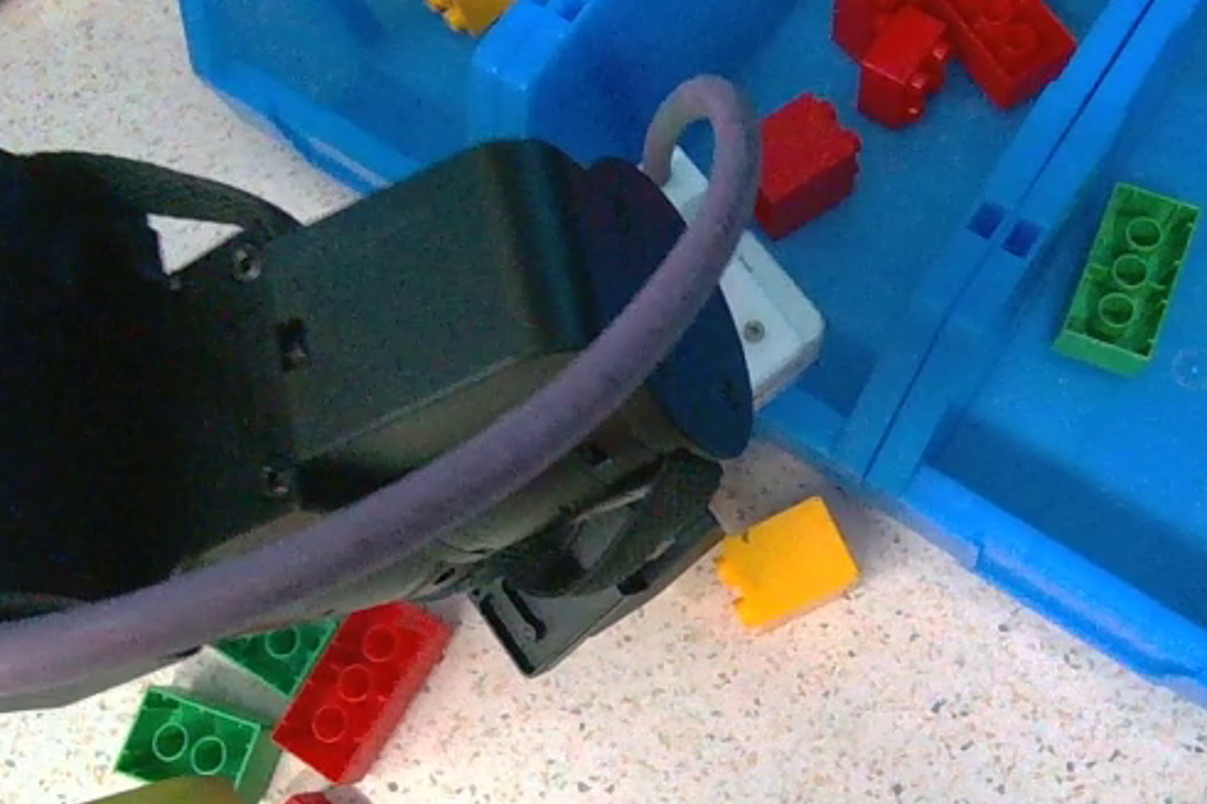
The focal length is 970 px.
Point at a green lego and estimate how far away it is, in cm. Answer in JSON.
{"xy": [1139, 249], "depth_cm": 34.4}
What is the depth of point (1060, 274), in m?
0.365
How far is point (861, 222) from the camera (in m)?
0.382
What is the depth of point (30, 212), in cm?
14.3
